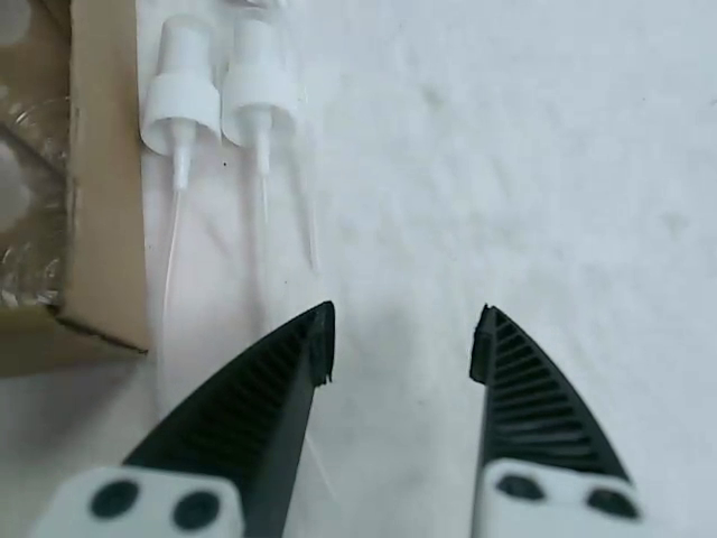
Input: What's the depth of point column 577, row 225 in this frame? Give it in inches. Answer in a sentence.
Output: The distance between the lens and point column 577, row 225 is 8.7 inches.
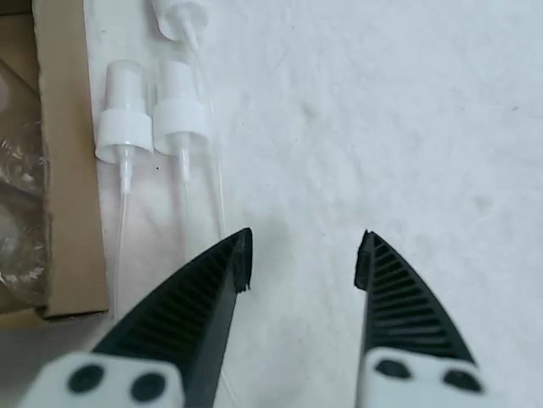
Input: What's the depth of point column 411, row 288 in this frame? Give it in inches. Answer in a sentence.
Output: The distance between the lens and point column 411, row 288 is 4.2 inches.
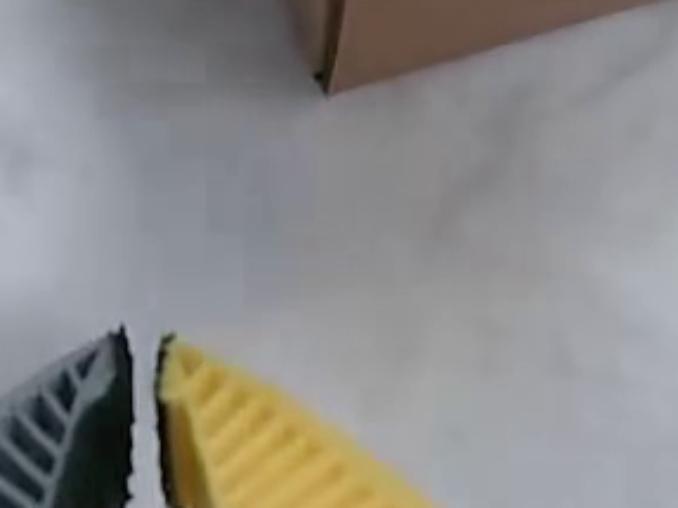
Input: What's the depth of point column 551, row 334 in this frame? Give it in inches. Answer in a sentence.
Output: The distance between the lens and point column 551, row 334 is 6.7 inches.
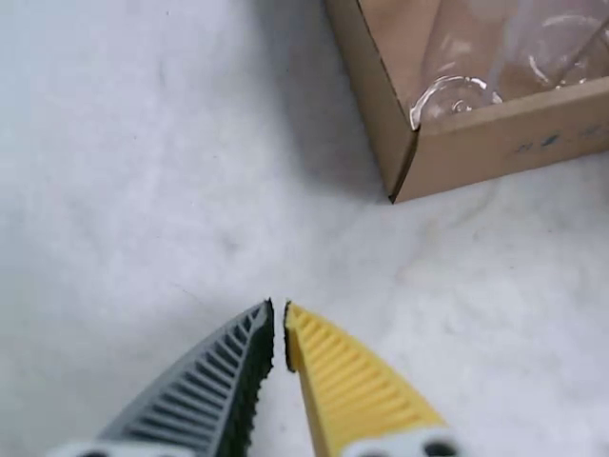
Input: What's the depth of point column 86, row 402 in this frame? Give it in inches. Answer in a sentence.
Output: The distance between the lens and point column 86, row 402 is 6.8 inches.
